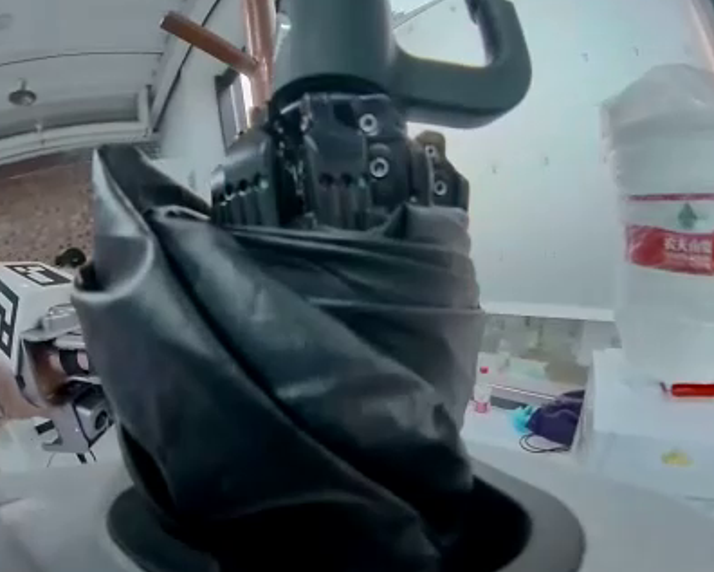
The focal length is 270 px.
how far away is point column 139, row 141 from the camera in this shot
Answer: 1.93 metres
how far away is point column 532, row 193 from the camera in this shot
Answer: 0.78 metres
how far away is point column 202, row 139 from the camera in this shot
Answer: 1.68 metres
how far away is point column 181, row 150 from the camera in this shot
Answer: 1.81 metres
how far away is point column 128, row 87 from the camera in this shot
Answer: 1.57 metres
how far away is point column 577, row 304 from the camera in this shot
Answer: 0.76 metres
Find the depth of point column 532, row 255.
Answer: 0.83 metres
